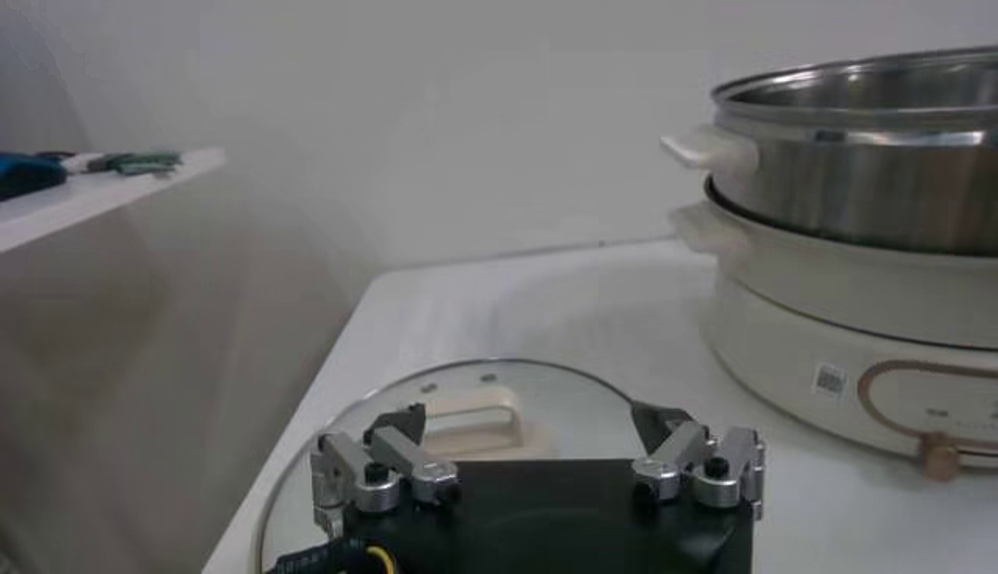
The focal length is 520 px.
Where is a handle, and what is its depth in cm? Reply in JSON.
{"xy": [708, 148], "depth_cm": 33.8}
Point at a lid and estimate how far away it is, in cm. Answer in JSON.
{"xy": [510, 407], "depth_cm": 33.7}
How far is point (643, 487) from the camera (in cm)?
15.0
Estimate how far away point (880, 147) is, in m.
0.26
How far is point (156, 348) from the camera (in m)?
0.81
